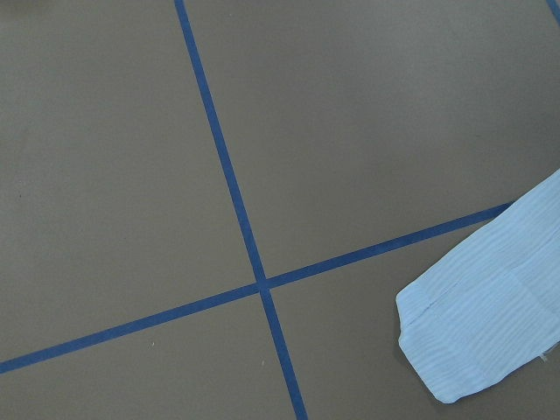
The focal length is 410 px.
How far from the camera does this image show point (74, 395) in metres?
0.37

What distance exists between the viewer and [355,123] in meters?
0.42

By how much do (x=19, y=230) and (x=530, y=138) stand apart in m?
0.53

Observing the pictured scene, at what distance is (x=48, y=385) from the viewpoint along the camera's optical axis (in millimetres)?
373

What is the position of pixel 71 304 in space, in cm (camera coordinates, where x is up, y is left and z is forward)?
(-8.8, 20.0, 38.8)

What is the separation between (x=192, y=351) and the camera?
14.89 inches

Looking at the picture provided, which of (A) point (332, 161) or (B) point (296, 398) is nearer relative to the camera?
(B) point (296, 398)

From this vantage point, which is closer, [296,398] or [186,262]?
[296,398]

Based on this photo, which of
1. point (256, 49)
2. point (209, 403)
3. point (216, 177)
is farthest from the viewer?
point (256, 49)

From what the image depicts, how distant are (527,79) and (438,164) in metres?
0.14

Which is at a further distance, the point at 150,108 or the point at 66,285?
the point at 150,108

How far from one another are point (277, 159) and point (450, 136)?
0.18 m

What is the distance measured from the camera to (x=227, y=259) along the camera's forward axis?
396 millimetres

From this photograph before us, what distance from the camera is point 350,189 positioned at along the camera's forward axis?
1.341ft

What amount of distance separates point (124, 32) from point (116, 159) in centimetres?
14.7

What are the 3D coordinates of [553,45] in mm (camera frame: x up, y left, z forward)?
(182, -298, 441)

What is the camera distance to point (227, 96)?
16.96 inches

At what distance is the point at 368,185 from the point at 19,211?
35.2 cm

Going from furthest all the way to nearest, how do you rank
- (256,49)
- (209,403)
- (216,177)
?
(256,49) > (216,177) > (209,403)

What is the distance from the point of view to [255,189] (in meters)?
0.41

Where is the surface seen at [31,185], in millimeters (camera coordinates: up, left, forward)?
(28, 254, 413)

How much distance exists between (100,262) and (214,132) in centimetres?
17.2

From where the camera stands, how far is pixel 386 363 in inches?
14.75
